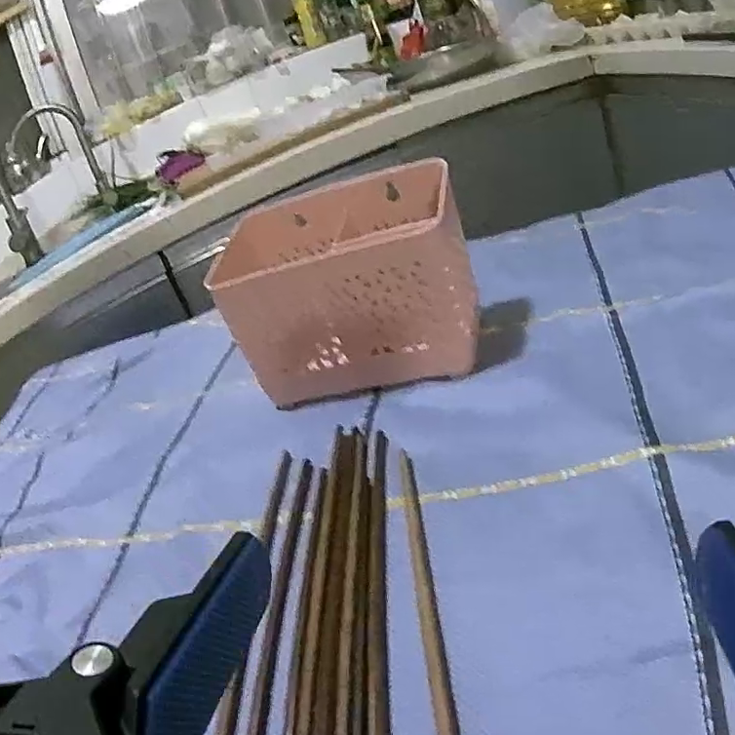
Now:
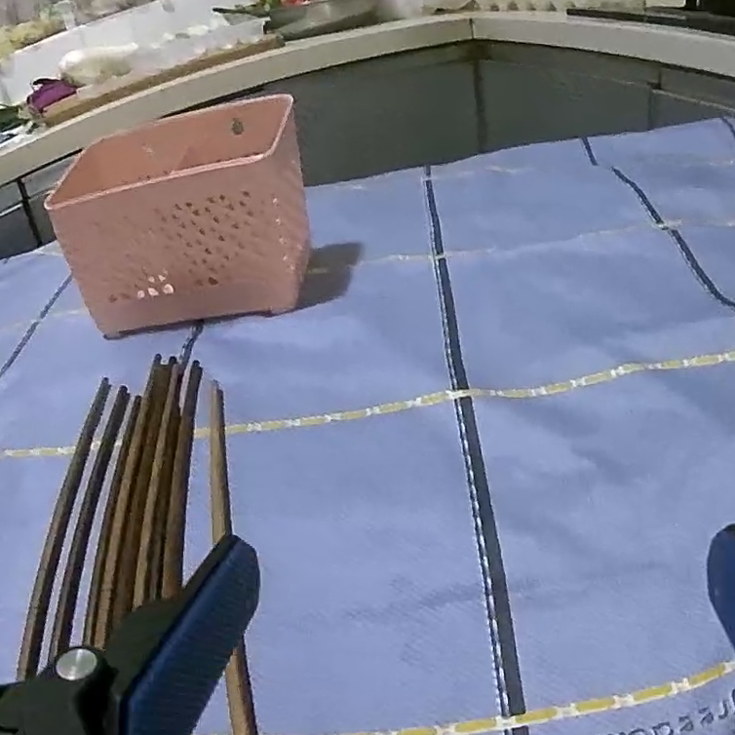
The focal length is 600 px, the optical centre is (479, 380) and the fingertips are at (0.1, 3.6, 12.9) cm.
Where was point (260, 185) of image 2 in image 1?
[430, 255]
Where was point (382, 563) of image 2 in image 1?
[589, 624]
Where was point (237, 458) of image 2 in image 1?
[434, 527]
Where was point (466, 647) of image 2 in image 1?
[678, 701]
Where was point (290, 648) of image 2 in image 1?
[504, 712]
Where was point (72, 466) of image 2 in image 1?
[260, 539]
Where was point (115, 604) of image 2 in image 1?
[319, 676]
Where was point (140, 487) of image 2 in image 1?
[337, 560]
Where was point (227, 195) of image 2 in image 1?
[398, 266]
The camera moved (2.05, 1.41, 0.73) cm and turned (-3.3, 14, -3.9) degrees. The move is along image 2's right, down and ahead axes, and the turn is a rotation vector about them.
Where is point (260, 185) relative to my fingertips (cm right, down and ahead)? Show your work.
Match in image 1: (430, 255)
Lens distortion: too large to triangulate
Depth by eye: about 30.5 cm
Right of the camera: about -12.1 cm
Down from the camera: about -10.8 cm
From the fingertips = (right, down, depth) - fingertips = (-12.1, -10.8, 30.5) - (0.1, 3.6, 12.9) = (-12.2, -14.4, 17.6) cm
Between the fingers? no
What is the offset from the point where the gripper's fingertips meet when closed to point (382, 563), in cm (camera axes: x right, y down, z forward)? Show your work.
Match in image 1: (589, 624)
Lens distortion: too large to triangulate
Depth by eye: about 22.2 cm
Right of the camera: about -3.7 cm
Down from the camera: about 7.1 cm
From the fingertips = (right, down, depth) - fingertips = (-3.7, 7.1, 22.2) - (0.1, 3.6, 12.9) = (-3.8, 3.5, 9.3) cm
Between the fingers? no
